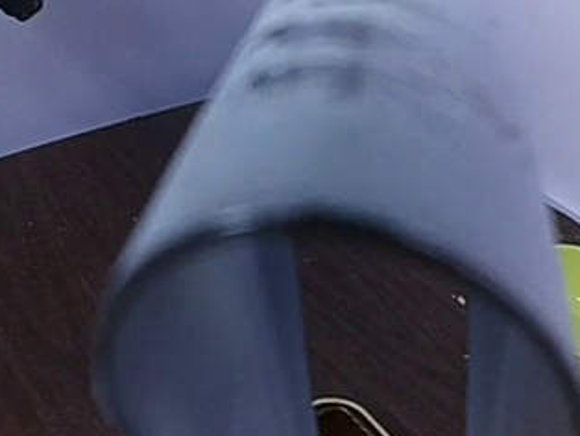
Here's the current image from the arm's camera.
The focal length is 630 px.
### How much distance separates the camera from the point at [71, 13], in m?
0.568 m from the camera.

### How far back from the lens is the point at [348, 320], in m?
0.422 m from the camera.

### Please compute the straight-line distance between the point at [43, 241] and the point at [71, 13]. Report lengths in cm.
24.0 cm or so.

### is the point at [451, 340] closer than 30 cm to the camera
No.

